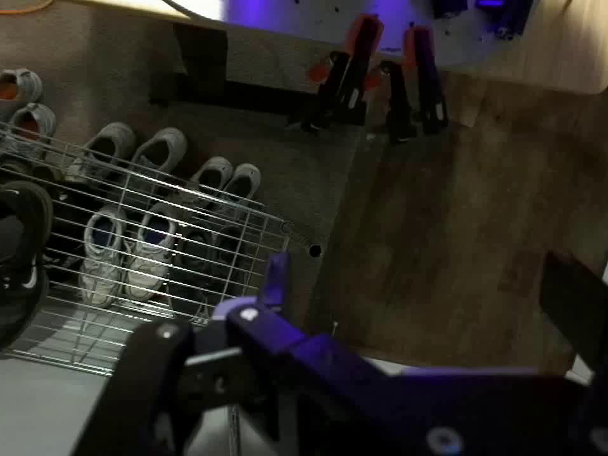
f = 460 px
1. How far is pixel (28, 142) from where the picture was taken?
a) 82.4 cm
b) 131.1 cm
b) 131.1 cm
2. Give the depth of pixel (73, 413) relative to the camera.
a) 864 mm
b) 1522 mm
a) 864 mm
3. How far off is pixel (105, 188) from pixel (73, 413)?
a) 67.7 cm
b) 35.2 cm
a) 67.7 cm
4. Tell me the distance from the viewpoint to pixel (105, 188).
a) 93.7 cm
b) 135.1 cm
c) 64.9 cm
b) 135.1 cm
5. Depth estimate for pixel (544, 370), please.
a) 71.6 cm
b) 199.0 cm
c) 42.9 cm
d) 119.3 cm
b) 199.0 cm
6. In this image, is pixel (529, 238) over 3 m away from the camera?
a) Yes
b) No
b) No
